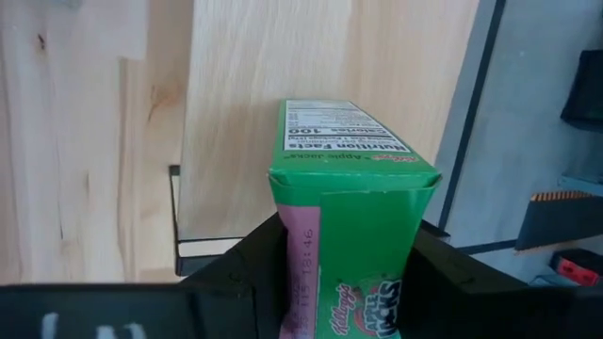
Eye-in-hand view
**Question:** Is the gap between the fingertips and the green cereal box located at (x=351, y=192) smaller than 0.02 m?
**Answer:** No.

